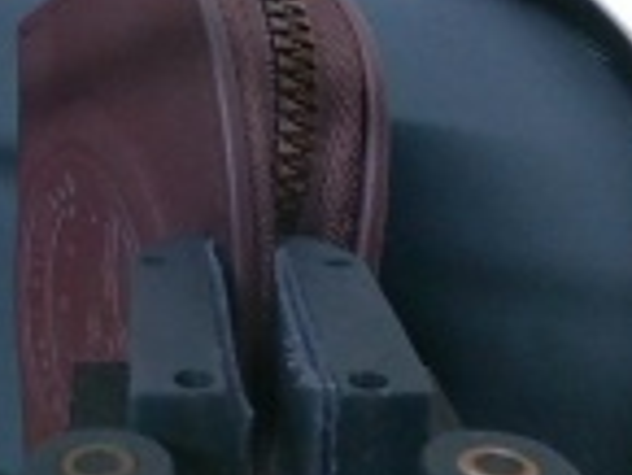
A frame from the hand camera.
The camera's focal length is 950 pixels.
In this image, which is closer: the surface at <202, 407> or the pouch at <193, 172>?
the surface at <202, 407>

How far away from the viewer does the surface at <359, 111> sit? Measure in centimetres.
13.6 centimetres

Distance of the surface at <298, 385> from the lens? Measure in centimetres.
8.3 centimetres

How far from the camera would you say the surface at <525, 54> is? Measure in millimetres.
182 millimetres

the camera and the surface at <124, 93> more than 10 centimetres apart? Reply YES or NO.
YES

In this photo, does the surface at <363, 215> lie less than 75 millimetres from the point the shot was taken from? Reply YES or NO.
NO

